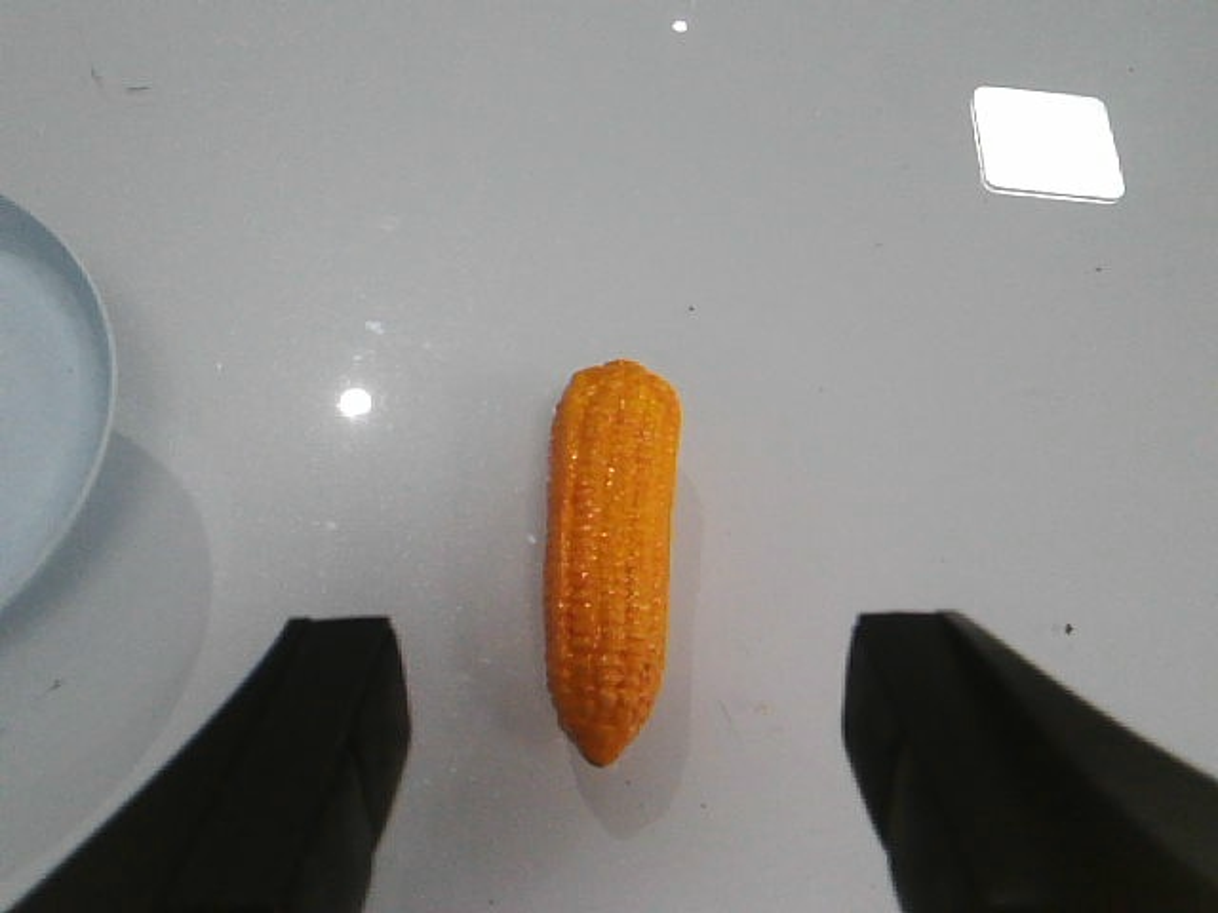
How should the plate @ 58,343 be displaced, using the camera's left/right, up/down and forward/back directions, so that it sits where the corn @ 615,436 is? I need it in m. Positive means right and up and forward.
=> [0.216, -0.036, -0.053]
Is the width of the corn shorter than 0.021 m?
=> No
